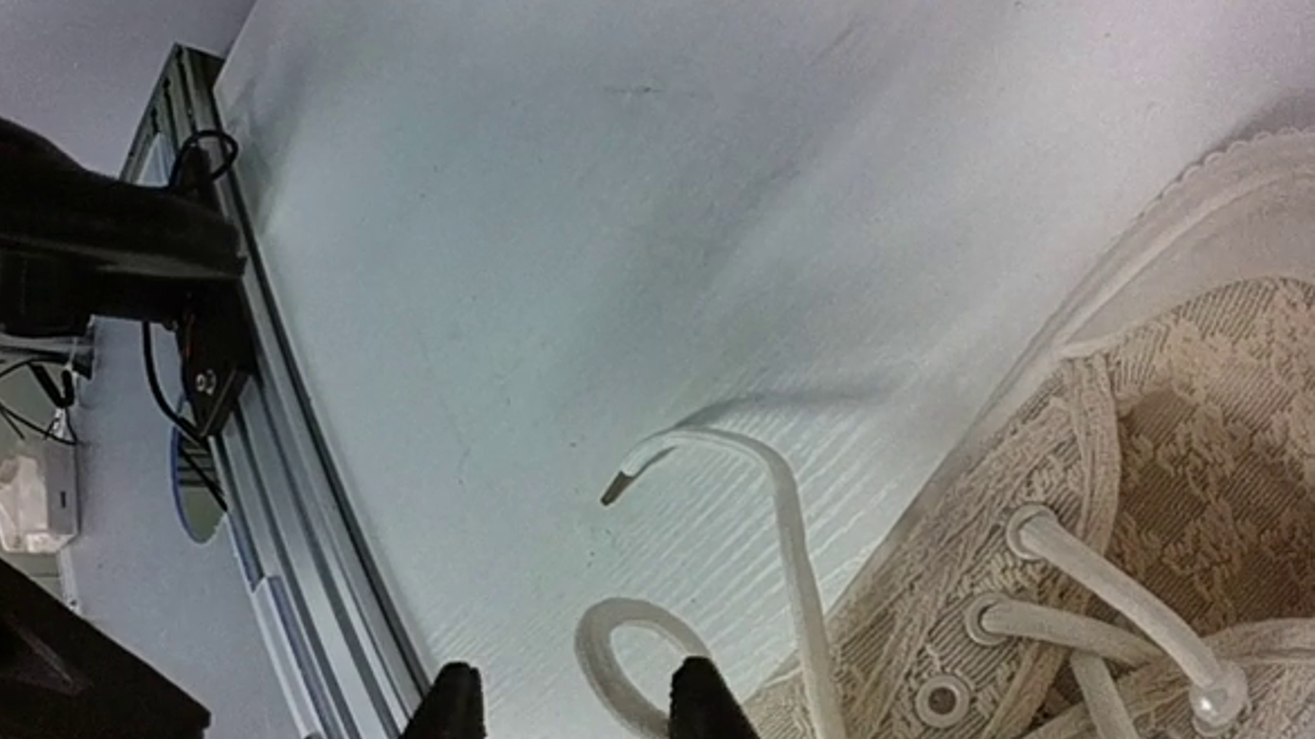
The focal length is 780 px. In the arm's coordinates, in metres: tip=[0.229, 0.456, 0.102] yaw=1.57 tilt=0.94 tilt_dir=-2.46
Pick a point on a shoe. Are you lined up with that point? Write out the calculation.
Shoe: pixel (933, 695)
Spot straight below the gripper: (596, 684)
Error right in the image ~ 0.033 m
Error up in the image ~ -0.010 m
Image right, in the arm's axes = (cos(yaw), sin(yaw)) = (cos(1.57), sin(1.57)) = (0.001, 1.000)
Image up, in the arm's axes = (-sin(yaw), cos(yaw)) = (-1.000, 0.001)
Move = error right * image right + error up * image up = 0.033 * (0.001, 1.000) + (-0.010) * (-1.000, 0.001) = (0.010, 0.033) m
Target = tip + move = (0.229, 0.456) + (0.010, 0.033) = (0.239, 0.489) m
Distance to move = sqrt(0.010**2 + 0.033**2) = 0.034 m
Lined up (within 0.02 m)? 0.034 >= 0.02, so no
